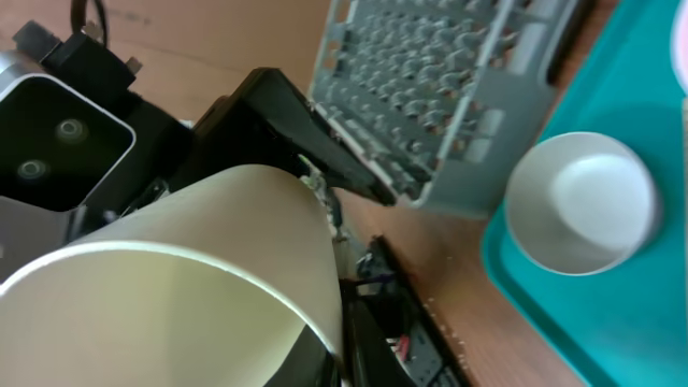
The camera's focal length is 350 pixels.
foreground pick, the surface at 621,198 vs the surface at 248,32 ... The surface at 621,198.
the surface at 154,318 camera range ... 12.7 centimeters.
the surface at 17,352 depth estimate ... 8.7 centimeters.
